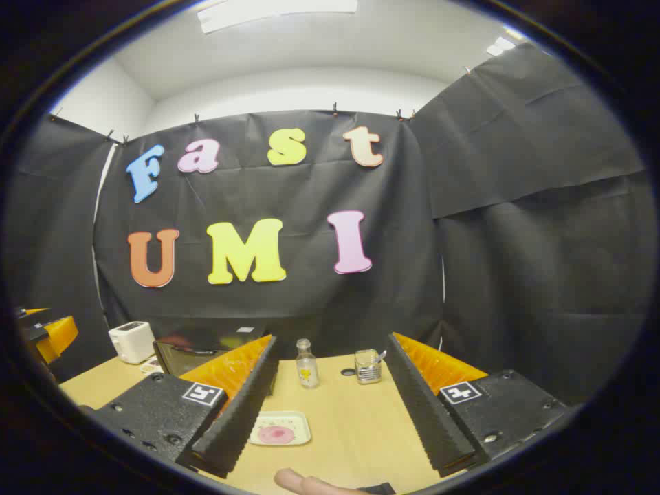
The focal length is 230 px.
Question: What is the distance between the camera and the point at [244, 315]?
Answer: 872 mm

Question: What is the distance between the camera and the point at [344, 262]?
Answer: 964 mm

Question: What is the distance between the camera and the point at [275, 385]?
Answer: 572 mm

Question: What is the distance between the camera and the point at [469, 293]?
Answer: 798 mm

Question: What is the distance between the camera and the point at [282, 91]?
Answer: 1143 mm

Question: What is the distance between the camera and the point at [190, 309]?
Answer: 824 mm

